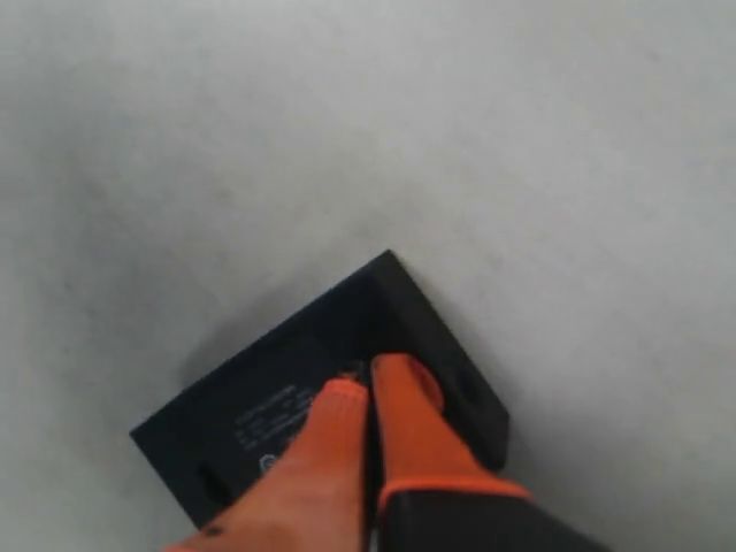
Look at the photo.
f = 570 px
How long would a straight line from the spot at (358,514) to the spot at (194,217) be? Answer in centimeters.
Answer: 9.7 cm
How long would a straight line from the spot at (452,416) to the spot at (618,431) be? Answer in centimeters.
Answer: 3.7 cm
How long would a straight line from the spot at (735,124) to the spot at (521,400) be? Answer in centimeters.
Answer: 7.1 cm
If you measured from the camera, would the spot at (735,124) or the spot at (358,514) be closer?
Answer: the spot at (358,514)
Camera distance of the spot at (521,400)? Answer in centimeters.
Answer: 13.1 cm
From the camera, how far is the spot at (194,217)? Answer in centimeters.
Answer: 14.4 cm
In this picture, how far from the camera is the spot at (437,528)? Answer in centimeters.
Answer: 6.3 cm
How far is the spot at (452,416) from where the picture was taken? Answer in centimeters.
Answer: 12.2 cm
